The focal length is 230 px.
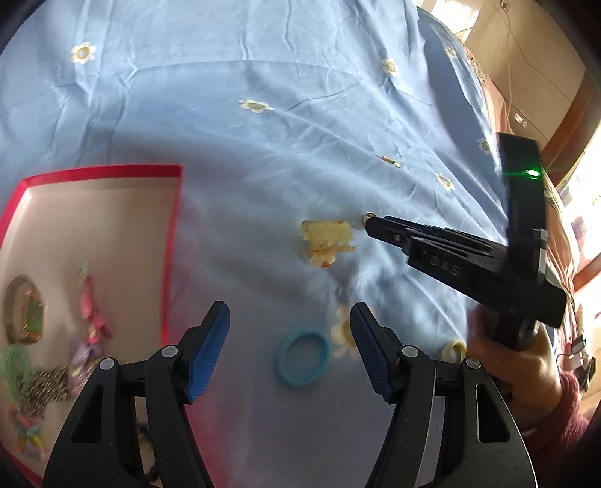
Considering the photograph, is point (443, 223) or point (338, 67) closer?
point (443, 223)

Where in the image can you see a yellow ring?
(455,349)

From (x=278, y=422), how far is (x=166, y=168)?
210mm

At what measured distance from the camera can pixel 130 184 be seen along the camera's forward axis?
17.3 cm

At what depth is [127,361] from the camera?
0.11 m

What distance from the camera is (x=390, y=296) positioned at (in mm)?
185

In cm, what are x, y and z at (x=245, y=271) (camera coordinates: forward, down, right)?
(16.9, 1.8, -3.3)

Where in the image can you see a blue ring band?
(302,357)

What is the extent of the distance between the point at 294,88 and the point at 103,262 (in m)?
0.36

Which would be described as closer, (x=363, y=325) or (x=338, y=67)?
(x=363, y=325)

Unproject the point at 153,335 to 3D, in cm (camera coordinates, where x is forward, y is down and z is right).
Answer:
(12.5, 5.8, -8.9)

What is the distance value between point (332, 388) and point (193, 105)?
35.0 cm

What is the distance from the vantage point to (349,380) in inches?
5.42

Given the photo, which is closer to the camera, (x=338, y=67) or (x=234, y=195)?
(x=234, y=195)

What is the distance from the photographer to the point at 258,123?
258 millimetres

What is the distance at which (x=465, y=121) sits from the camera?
401mm

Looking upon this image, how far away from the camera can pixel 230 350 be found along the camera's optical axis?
0.13 metres

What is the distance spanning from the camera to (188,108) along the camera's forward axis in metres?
0.25

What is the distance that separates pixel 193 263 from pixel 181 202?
6.3 cm
